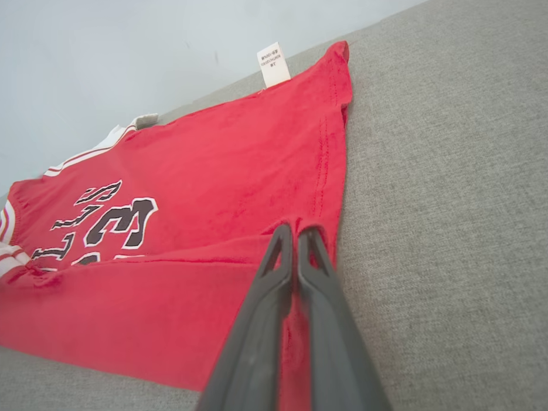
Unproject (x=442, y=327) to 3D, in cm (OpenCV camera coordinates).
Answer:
(6.9, 5.0, 10.8)

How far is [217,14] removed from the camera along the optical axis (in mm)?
481

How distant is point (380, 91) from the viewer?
0.715ft

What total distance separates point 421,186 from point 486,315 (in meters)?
0.07

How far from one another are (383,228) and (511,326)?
68mm

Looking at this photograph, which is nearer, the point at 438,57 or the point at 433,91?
the point at 433,91

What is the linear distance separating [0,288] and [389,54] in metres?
0.39

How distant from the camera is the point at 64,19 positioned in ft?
1.66

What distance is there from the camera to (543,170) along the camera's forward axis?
0.410 ft

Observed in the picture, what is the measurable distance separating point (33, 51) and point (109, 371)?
61.2 centimetres

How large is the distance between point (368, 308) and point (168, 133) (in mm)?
287

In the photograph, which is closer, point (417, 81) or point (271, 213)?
point (271, 213)

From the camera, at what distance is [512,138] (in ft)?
0.47

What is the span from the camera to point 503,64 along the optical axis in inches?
7.12

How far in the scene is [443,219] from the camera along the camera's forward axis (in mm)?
133

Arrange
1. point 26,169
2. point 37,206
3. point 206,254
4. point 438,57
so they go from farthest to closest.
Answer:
1. point 26,169
2. point 37,206
3. point 438,57
4. point 206,254

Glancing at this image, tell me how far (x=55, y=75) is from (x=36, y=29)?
7.7 cm

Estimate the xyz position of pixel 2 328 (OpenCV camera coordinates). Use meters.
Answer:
(-0.214, 0.097, 0.234)

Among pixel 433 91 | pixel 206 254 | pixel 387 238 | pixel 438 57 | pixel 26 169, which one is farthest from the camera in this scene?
pixel 26 169

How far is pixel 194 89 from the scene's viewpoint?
1.869 ft

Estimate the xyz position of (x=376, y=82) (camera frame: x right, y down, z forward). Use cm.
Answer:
(8.2, -9.8, 22.8)

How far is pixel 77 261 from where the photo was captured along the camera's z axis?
24.2cm

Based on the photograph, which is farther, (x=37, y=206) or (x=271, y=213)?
(x=37, y=206)
